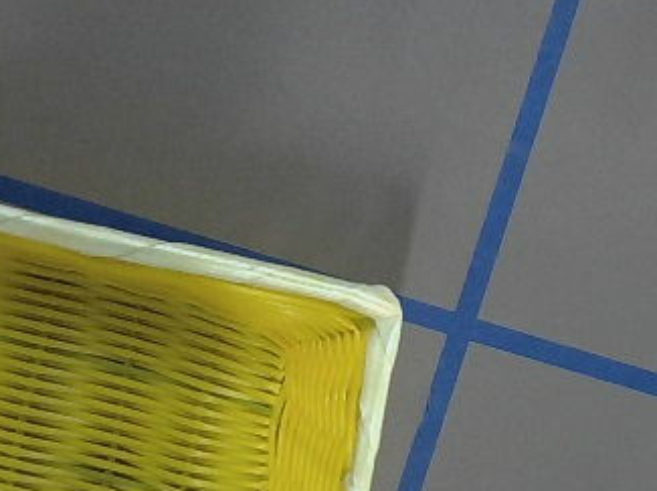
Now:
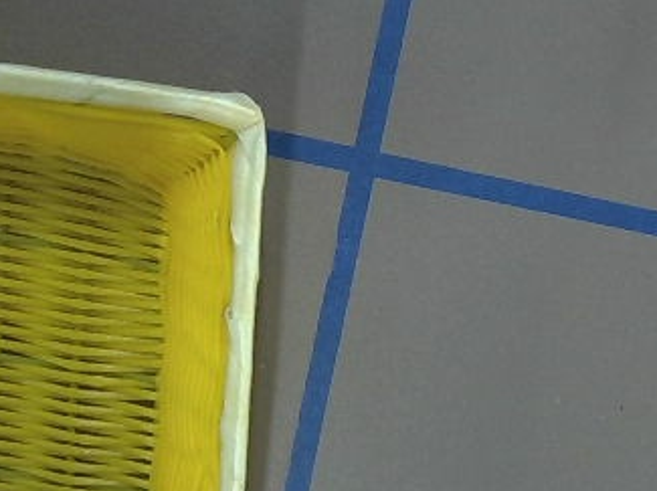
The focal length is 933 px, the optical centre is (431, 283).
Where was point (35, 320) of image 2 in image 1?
[148, 448]
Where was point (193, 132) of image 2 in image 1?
[333, 313]
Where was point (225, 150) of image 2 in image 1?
[360, 332]
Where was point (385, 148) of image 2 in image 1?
[482, 315]
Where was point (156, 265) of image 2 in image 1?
[268, 410]
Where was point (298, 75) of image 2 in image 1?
[411, 243]
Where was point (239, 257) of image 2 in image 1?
[363, 429]
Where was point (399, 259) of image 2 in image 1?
[484, 417]
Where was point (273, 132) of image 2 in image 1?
hidden
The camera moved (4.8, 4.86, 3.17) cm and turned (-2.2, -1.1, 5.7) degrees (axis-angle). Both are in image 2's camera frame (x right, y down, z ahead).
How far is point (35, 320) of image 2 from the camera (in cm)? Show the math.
Same point in image 1: (148, 448)
Lens distortion: small
With the camera's turn undone = (148, 448) rotated by (2.2, 1.1, -5.7) degrees = (185, 437)
Parallax in x = 185 − 35 = 150 px
Pixels from centre = 185 − 431 = -246 px
Depth = (focal length × move right − pixels from centre × move ahead) / parallax = (933 × 4.8 − (-246) × 3.17) / 150 = (4478.4 − (-779.82)) / 150 = 5258.22 / 150 = 35.1 cm
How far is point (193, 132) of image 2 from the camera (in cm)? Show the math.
Same point in image 1: (333, 313)
Lens distortion: small
With the camera's turn undone = (333, 313) rotated by (2.2, 1.1, -5.7) degrees = (353, 286)
Parallax in x = 353 − 193 = 160 px
Pixels from centre = 353 − 431 = -78 px
Depth = (focal length × move right − pixels from centre × move ahead) / parallax = (933 × 4.8 − (-78) × 3.17) / 160 = (4478.4 − (-247.26)) / 160 = 4725.66 / 160 = 29.5 cm
